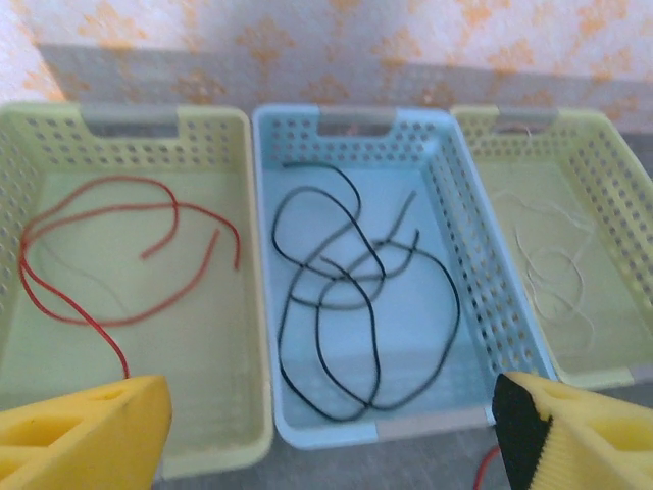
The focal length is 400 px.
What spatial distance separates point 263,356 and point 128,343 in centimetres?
13.8

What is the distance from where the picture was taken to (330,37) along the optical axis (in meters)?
0.411

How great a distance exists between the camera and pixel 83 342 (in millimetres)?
327

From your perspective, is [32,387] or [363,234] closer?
[32,387]

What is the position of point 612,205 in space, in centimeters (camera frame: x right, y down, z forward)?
(33.8, -4.7, 46.1)

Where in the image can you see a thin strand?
[582, 277]

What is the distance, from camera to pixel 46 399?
30.4 centimetres

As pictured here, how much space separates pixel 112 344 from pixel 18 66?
0.960 ft

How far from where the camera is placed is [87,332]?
0.332 meters

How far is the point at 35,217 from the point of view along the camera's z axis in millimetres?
363

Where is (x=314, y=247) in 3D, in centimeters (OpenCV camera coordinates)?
(-0.7, 0.2, 40.6)

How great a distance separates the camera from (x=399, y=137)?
0.430 metres

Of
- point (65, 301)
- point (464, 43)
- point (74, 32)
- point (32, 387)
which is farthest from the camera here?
point (464, 43)

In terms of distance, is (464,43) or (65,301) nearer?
(65,301)

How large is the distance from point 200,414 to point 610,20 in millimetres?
578

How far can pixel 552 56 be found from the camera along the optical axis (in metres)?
0.470

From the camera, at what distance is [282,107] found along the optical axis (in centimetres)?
38.2

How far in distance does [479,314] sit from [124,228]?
0.346 metres
